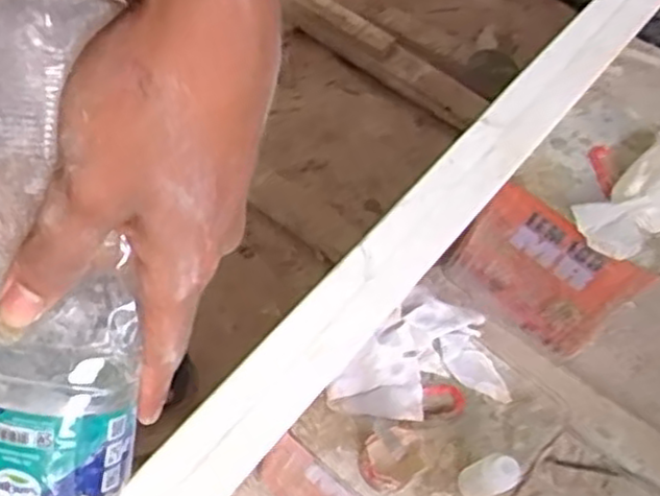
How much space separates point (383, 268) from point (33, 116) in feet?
0.740

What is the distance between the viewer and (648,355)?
1.210 m

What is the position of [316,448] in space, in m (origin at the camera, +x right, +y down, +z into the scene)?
(-0.015, 0.212, 0.786)

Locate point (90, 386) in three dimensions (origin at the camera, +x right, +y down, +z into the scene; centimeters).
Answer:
(-8.0, 4.6, 24.2)

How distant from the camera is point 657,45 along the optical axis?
5.383 feet

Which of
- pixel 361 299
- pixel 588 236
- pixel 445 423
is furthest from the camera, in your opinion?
pixel 588 236

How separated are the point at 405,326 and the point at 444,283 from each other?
40.3 centimetres

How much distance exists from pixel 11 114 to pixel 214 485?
0.649 ft

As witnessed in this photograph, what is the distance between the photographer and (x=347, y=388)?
80.7 cm

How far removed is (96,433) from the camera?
24.6 centimetres

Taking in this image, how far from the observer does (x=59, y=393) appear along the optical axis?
24.0 centimetres

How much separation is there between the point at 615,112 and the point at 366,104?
0.457 metres

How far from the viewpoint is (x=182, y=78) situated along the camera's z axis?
0.201 meters

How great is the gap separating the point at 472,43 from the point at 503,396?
2.911ft

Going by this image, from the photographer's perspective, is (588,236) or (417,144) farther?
(417,144)

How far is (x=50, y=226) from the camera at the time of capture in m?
0.221

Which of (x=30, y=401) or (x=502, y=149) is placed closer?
(x=30, y=401)

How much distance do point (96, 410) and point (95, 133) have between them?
9.7 centimetres

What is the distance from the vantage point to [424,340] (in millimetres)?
848

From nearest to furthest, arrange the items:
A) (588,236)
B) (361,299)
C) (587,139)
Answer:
(361,299)
(588,236)
(587,139)

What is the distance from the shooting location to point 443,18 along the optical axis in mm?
1650

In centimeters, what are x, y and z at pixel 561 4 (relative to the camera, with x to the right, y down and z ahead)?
(45.7, -48.3, 159.2)

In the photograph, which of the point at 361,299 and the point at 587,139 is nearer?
the point at 361,299
